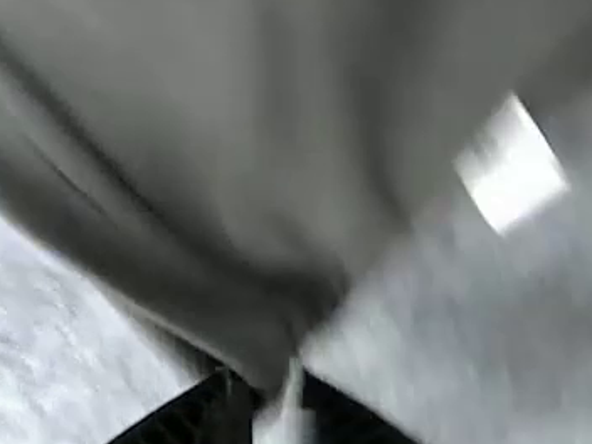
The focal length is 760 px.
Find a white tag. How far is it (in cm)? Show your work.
Position in the image: (510, 163)
Edge pixels: (466, 190), (545, 139)
Size in the image = √((545 − 466)² + (190 − 139)²) = 94 px
Physical size ≈ 1.9 cm
Depth = focal length × physical size ÷ size in the image = 760 × 1.9 ÷ 94 = 15.4 cm
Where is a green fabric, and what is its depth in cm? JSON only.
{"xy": [237, 126], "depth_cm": 15.4}
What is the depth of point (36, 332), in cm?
18.4
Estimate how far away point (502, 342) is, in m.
0.183
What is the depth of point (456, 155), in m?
0.155
